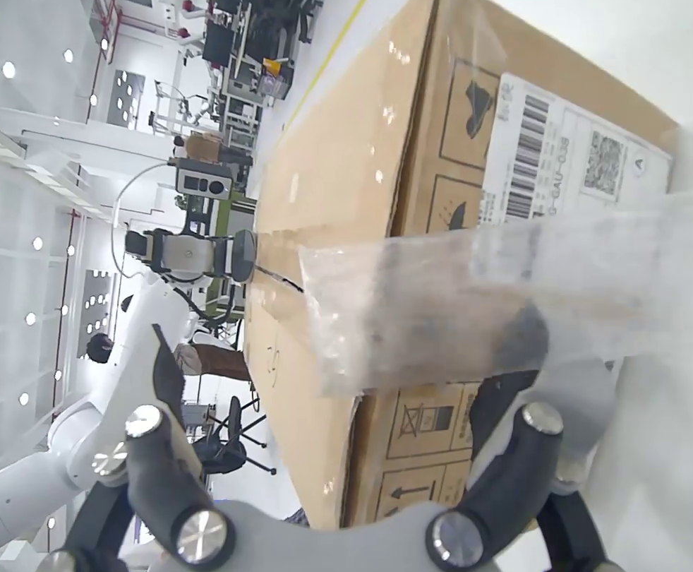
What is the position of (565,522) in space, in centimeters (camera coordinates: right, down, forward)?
(4.9, 5.2, 6.8)

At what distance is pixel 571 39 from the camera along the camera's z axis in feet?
0.754

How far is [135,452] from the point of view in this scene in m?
0.069

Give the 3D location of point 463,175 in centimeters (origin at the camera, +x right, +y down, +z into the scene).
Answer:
(4.1, -3.9, 12.0)

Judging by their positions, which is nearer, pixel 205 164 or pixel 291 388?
pixel 291 388

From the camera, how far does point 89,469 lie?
43.1 centimetres

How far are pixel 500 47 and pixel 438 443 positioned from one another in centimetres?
15.4

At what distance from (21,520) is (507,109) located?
0.662 m

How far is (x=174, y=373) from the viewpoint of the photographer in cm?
10.0

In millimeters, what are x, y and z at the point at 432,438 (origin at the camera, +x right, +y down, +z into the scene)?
(36, 64, 137)

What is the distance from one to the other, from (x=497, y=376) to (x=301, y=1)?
4729 mm

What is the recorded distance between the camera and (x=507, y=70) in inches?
4.77

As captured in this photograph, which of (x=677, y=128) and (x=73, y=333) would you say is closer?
(x=677, y=128)

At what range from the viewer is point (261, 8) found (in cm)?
361.4

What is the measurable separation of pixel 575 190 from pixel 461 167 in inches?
2.41

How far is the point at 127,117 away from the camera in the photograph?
19.125 feet

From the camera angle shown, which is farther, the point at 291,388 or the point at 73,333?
the point at 73,333

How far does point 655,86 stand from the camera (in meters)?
0.180

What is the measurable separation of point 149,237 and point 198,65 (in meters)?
6.620

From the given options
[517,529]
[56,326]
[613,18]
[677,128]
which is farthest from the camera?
[56,326]

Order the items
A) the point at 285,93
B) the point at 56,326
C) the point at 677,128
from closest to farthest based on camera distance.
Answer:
the point at 677,128 < the point at 285,93 < the point at 56,326

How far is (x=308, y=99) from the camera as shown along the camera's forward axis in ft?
11.158

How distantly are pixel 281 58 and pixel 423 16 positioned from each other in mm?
4907
